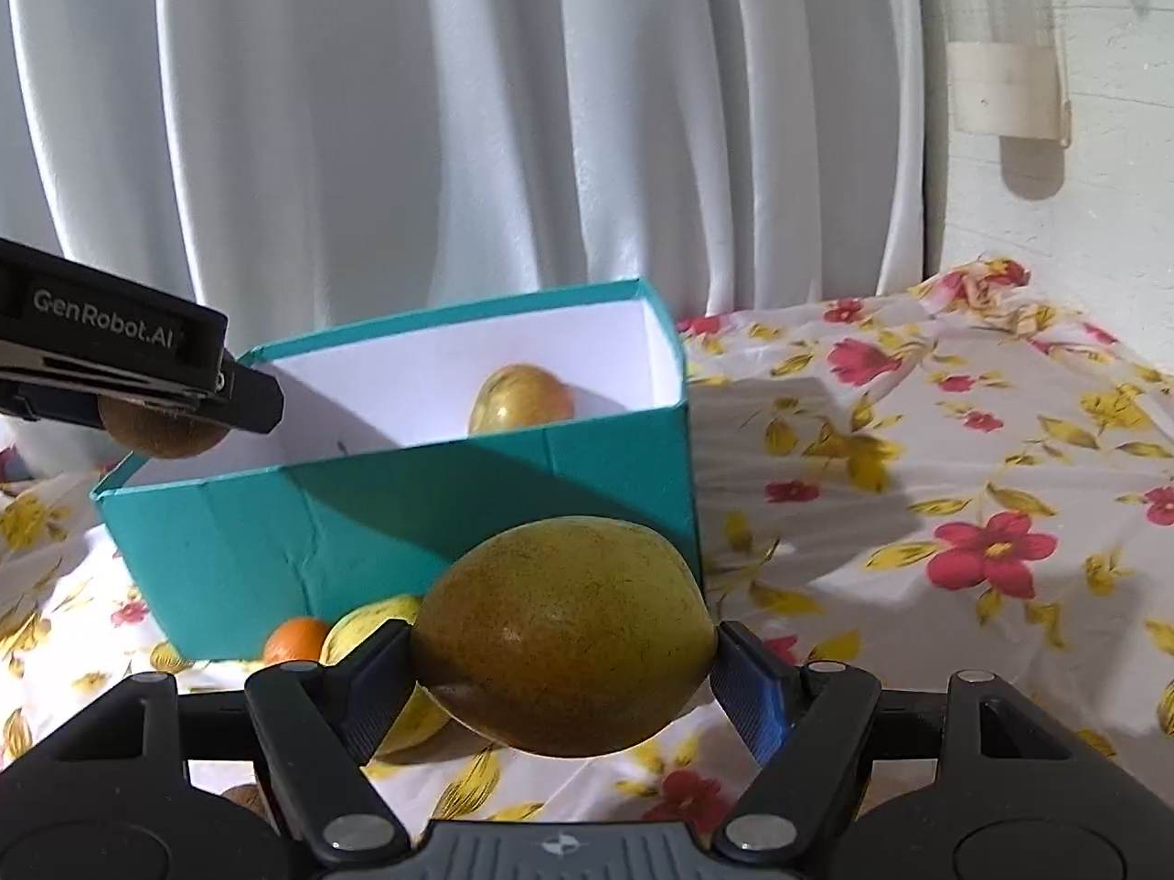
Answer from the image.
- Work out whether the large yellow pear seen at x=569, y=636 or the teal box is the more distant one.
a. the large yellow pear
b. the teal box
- b
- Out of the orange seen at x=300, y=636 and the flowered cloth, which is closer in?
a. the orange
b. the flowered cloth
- a
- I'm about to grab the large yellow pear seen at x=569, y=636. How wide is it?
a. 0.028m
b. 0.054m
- b
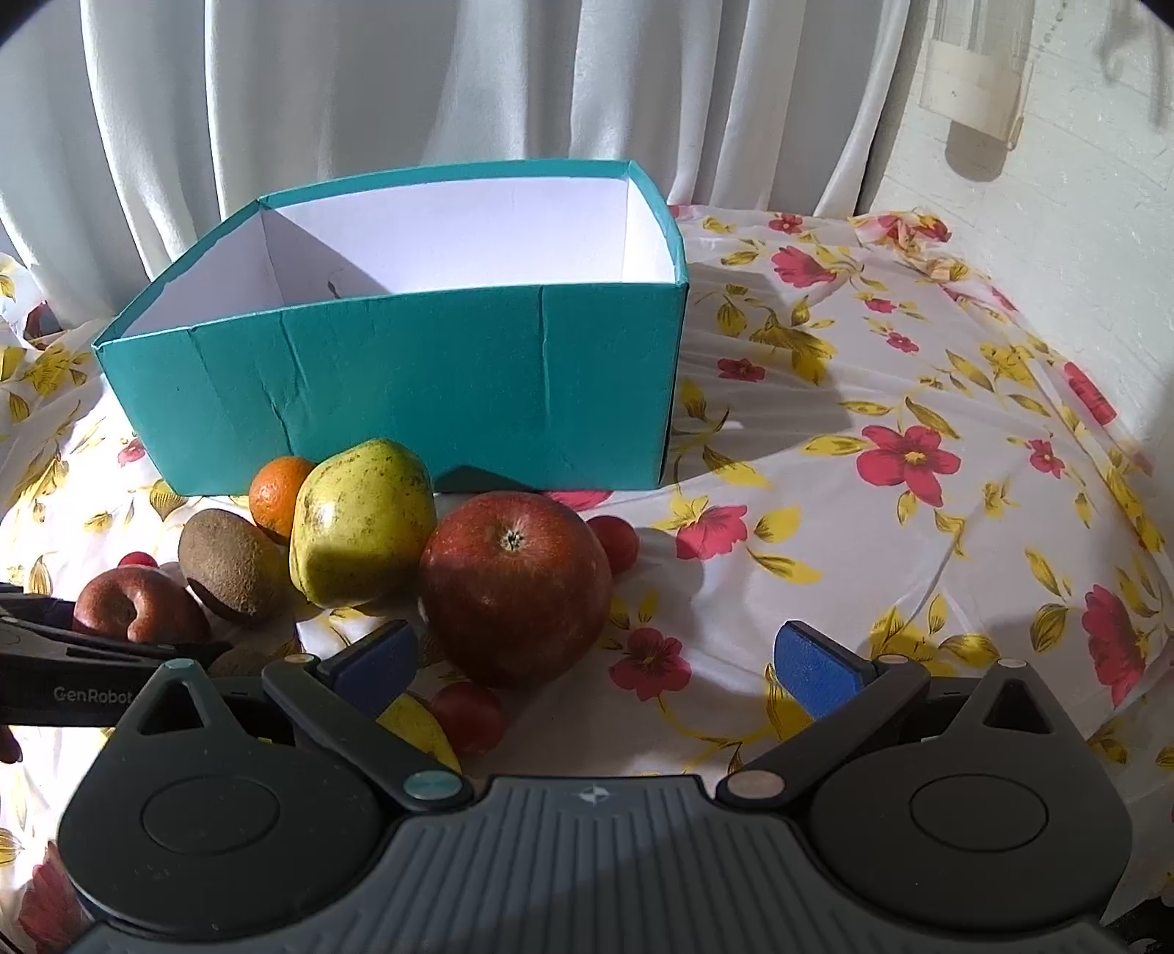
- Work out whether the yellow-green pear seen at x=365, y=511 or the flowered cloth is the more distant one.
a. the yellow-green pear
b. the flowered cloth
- b
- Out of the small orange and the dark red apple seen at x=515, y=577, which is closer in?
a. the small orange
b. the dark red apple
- b
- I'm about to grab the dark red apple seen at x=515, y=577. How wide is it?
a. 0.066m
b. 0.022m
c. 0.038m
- a
